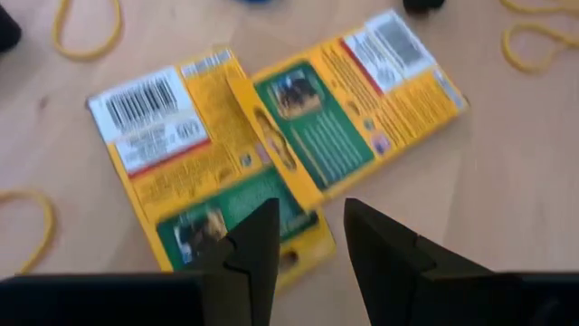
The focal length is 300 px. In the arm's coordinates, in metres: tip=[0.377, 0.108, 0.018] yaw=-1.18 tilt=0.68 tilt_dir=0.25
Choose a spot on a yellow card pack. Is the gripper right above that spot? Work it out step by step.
Yellow card pack: at (200, 176)
Going straight down, the gripper lands at: (305, 219)
Offset right in the picture ≈ -0.047 m
Offset up in the picture ≈ 0.018 m
Picture right, in the arm's axes = (cos(yaw), sin(yaw)) = (cos(-1.18), sin(-1.18)) = (0.381, -0.925)
Picture up, in the arm's axes = (-sin(yaw), cos(yaw)) = (0.925, 0.381)
Move = offset right × picture right + offset up × picture up = -0.047 × (0.381, -0.925) + 0.018 × (0.925, 0.381) = (-0.001, 0.050) m
Goal = tip + move = (0.377, 0.108) + (-0.001, 0.050) = (0.376, 0.158) m
Distance to move = √((-0.001)² + 0.050²) = 0.050 m
Lined up (within 0.02 m)? 0.050 ≥ 0.02, so no
